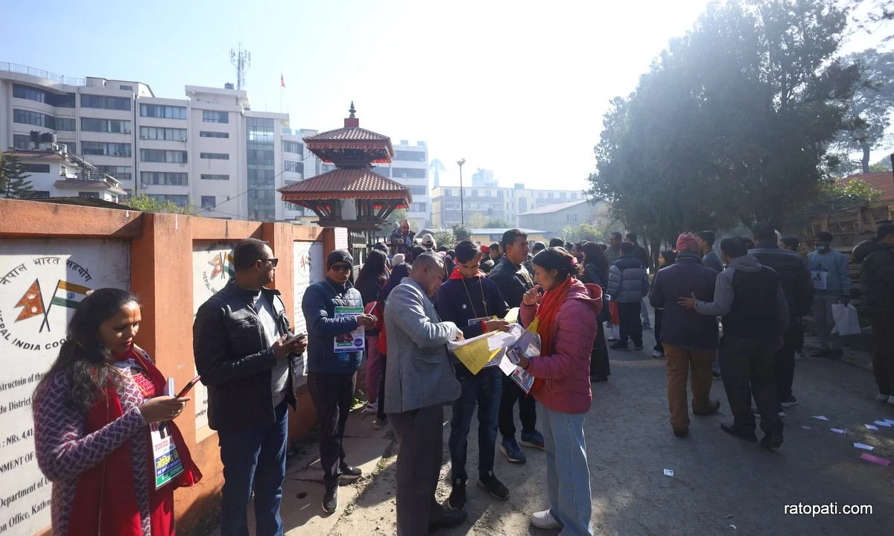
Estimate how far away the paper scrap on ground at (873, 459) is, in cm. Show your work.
Opposite edges: (860, 455), (890, 464)
Real span ≈ 27.4 cm
Apparent span = √((890 − 860)² + (464 − 455)²) = 31 px
Focal length ≈ 470 px
Depth = focal length × real span / apparent span = 470 × 27.4 / 31 = 415.4 cm
